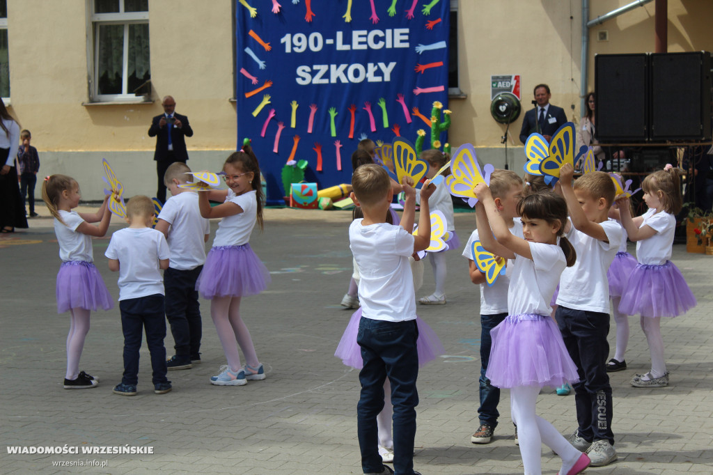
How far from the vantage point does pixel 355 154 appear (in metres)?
8.37

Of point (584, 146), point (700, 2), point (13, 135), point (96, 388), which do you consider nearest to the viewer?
point (584, 146)

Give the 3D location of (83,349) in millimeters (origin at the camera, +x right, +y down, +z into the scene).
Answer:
(-2263, 931, 6711)

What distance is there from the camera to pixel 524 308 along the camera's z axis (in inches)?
152

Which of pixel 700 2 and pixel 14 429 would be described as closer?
pixel 14 429

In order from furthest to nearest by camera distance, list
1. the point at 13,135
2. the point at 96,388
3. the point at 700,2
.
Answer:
the point at 700,2 > the point at 13,135 > the point at 96,388

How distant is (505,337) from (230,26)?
15.5 metres

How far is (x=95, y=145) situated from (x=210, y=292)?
14258 mm

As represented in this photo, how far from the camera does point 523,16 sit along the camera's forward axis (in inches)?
645

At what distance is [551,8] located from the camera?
16234 mm

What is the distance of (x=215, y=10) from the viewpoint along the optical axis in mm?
17969

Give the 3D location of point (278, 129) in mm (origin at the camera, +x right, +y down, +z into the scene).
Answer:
(-1746, -2413, 18062)

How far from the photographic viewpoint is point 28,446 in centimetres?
453

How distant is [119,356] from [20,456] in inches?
85.3

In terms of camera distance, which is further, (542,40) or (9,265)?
(542,40)

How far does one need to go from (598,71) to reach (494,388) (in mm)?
8353

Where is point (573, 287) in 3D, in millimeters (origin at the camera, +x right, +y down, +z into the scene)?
(1157, 266, 4324)

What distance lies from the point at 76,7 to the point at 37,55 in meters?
1.48

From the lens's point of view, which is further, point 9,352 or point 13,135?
point 13,135

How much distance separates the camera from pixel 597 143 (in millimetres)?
12102

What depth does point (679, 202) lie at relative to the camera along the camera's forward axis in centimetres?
561

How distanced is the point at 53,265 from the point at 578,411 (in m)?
8.55

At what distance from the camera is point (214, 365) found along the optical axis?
20.7 ft
